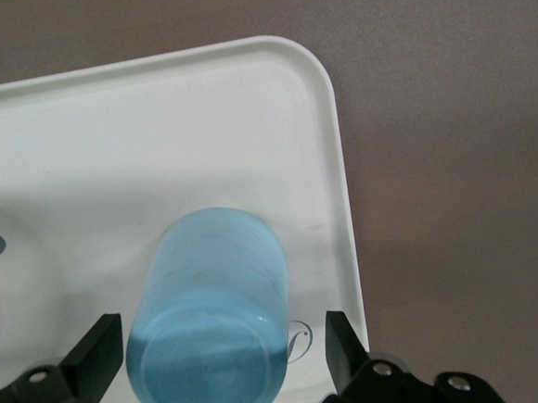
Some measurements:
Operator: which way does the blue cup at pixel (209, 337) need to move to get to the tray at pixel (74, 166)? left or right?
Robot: Left.
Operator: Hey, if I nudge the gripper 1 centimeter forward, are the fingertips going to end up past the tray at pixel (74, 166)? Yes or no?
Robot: No.
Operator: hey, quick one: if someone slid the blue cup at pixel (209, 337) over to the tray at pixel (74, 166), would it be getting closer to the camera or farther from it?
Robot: Farther.
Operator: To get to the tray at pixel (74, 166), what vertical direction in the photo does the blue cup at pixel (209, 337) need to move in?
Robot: Up.
